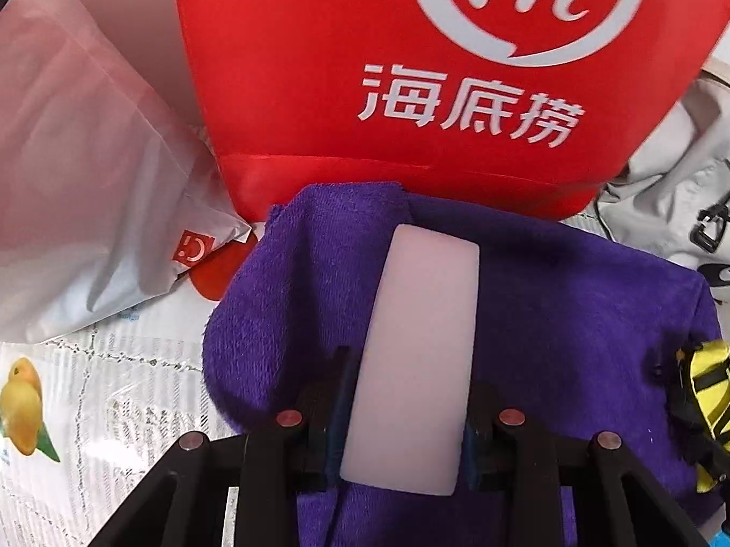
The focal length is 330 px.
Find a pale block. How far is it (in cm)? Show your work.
Pixel: (414, 360)
Endpoints: (364, 350), (471, 371)
Size in the image = √((471 - 364)² + (371 - 350)²) = 109 px
Real size ≈ 3.2 cm
Depth = focal length · real size / size in the image = 330 · 3.2 / 109 = 9.7 cm
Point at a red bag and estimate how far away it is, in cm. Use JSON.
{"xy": [404, 34], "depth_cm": 8.7}
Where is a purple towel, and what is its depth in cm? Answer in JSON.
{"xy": [565, 307], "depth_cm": 18.8}
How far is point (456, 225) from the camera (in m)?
0.164
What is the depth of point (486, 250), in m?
0.176
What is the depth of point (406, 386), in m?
0.087
